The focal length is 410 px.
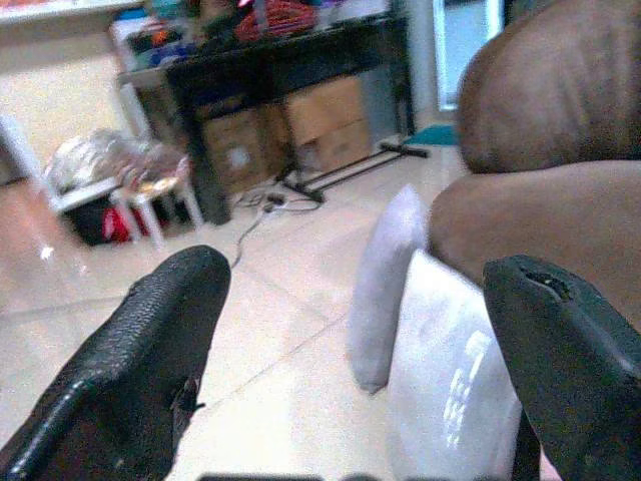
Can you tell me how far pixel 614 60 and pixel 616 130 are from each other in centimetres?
13.0

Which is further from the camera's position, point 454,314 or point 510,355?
point 454,314

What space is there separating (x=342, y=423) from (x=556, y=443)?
33.07 inches

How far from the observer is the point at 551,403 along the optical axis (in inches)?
3.04

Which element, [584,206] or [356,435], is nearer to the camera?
[584,206]

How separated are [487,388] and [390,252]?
0.301 meters

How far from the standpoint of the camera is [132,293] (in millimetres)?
74

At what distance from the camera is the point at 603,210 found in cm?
58.4

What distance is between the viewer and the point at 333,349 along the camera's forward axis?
103.0 centimetres

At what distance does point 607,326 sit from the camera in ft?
0.216

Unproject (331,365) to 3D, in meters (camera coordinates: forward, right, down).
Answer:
(0.985, 0.015, 0.303)

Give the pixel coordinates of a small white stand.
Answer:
(88, 195)

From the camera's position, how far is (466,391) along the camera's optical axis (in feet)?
1.605

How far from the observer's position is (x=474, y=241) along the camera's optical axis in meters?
0.642

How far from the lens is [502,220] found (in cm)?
63.9

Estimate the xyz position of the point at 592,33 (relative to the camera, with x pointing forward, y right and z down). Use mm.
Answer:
(771, 510, -395)

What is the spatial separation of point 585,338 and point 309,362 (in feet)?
3.239

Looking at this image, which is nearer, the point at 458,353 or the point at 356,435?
the point at 458,353
